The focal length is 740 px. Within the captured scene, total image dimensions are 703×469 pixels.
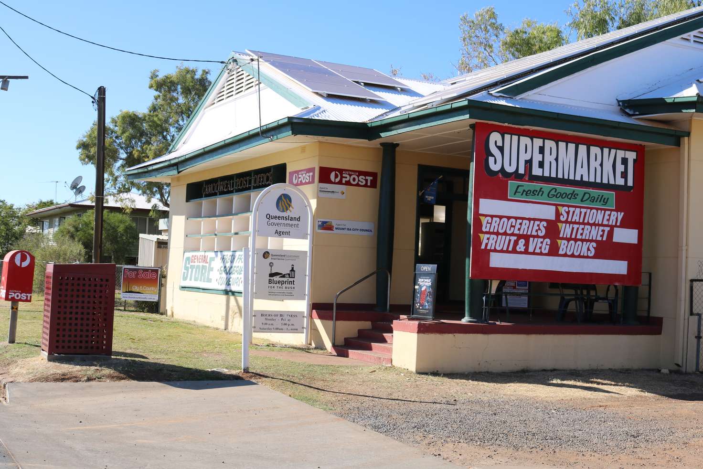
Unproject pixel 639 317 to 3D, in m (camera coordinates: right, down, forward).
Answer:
(5.39, 1.55, 13.91)

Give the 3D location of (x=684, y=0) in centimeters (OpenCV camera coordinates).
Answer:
(1314, -924, 2938)

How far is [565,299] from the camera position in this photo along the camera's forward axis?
14266 mm

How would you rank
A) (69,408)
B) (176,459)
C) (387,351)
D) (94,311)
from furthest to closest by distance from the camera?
(387,351)
(94,311)
(69,408)
(176,459)

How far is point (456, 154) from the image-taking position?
15.9 metres

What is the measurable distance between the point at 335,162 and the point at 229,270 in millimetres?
4595

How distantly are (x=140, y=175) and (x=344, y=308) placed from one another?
389 inches

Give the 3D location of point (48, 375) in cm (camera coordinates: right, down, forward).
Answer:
(-376, 175, 924)

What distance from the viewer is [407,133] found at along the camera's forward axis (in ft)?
44.3

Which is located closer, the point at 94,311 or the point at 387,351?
the point at 94,311

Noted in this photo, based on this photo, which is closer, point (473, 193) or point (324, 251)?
point (473, 193)

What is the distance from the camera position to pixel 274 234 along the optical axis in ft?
41.6

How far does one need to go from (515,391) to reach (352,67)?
11.6 metres

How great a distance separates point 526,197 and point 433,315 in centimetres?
252

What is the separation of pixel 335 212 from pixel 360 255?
1024 mm

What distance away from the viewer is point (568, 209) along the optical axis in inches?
501

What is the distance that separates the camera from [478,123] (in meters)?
11.9

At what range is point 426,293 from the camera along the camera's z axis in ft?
38.7

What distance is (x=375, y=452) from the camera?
21.7 ft

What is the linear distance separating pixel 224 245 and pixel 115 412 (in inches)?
419

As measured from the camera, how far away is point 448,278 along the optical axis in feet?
58.3

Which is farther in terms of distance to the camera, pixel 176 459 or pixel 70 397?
pixel 70 397

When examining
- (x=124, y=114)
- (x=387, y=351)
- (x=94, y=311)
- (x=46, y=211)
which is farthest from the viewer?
(x=46, y=211)
